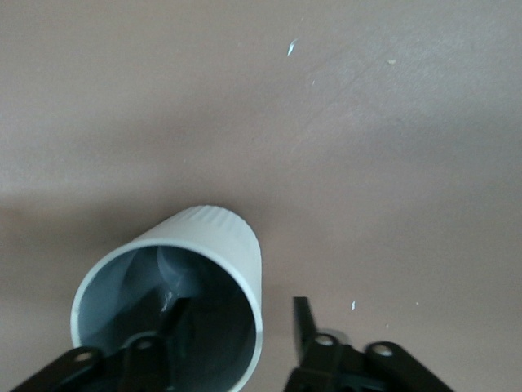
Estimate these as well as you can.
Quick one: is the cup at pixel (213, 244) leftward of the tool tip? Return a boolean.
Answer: True
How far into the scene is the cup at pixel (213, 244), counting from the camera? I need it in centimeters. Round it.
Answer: 14
